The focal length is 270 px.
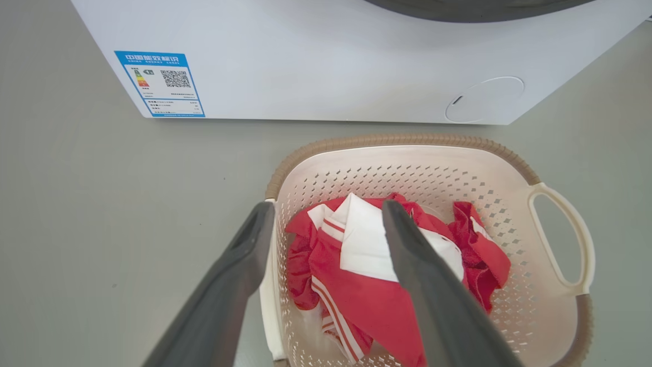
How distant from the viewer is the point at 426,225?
13.12 inches

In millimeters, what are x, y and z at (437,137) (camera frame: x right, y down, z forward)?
(124, -52, 299)

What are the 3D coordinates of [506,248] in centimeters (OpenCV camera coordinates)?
(22.2, 8.0, 33.0)

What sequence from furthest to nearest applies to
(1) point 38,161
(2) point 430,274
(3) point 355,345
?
(1) point 38,161 > (3) point 355,345 > (2) point 430,274

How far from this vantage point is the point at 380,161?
1.057ft

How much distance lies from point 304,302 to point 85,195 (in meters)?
0.335

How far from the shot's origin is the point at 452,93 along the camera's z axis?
0.385m

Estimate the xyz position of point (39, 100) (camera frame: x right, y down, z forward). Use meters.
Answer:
(-0.458, -0.132, 0.413)

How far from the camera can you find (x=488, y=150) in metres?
0.309

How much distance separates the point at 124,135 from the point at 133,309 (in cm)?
25.1

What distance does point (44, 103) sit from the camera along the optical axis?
412 millimetres

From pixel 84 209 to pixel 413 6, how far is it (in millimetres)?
465

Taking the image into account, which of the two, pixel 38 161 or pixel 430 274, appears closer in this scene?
pixel 430 274

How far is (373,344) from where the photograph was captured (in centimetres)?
28.5

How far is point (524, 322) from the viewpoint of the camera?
0.292 metres

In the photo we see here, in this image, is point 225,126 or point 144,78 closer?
point 144,78

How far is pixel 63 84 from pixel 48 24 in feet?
0.558

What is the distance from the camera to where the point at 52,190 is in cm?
36.6

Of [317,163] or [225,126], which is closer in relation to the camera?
[317,163]

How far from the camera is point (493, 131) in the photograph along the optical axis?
1.665ft

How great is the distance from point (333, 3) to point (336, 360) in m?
0.363

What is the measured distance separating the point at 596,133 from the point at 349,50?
2.137 ft

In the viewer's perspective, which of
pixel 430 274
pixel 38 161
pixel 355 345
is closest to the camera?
pixel 430 274
